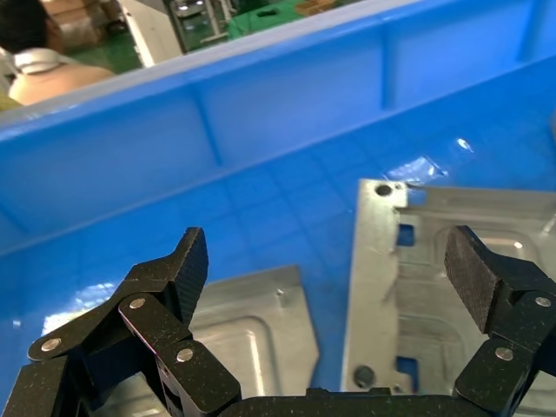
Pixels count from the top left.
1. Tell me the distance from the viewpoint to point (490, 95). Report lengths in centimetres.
30 cm.
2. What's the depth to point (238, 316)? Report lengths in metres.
0.20 m.
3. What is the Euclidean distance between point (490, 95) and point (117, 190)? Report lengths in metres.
0.30 m.
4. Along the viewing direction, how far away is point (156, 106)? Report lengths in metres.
0.23 m.
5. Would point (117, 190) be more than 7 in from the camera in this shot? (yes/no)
Yes.
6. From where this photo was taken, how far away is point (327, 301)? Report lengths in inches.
8 in.
